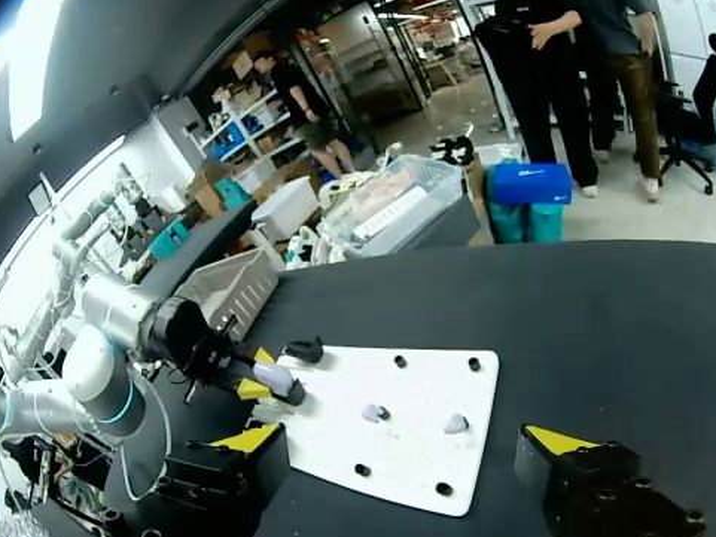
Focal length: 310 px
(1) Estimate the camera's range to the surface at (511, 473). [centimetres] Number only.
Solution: 18.6
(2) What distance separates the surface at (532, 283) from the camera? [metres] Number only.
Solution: 0.320
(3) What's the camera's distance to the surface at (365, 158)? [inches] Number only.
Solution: 144.7
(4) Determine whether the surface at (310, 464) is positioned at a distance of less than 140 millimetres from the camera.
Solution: no
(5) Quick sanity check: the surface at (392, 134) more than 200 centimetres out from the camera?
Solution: yes
